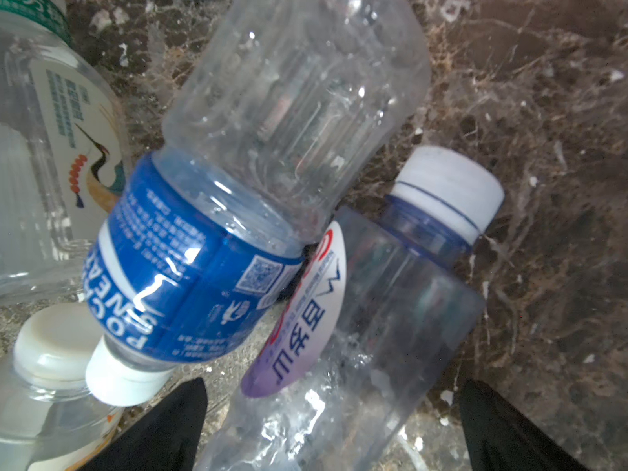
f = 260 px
> Where would the green-collared bottle seen at [42, 141] land, top or bottom, once the image is given a quarter-turn counterclockwise?
bottom
> In this photo, which way should my eyes move to go from the blue-labelled bottle seen at [197, 291] to the green-collared bottle seen at [42, 141], left or right?
left
> Would panning the wrist camera slightly left bring the blue-labelled bottle seen at [197, 291] nearer the image centre?
yes
> In top-left-origin pixel coordinates, would checking whether the y of the blue-labelled bottle seen at [197, 291] is below the y of the green-collared bottle seen at [42, 141] numerically return true?
no
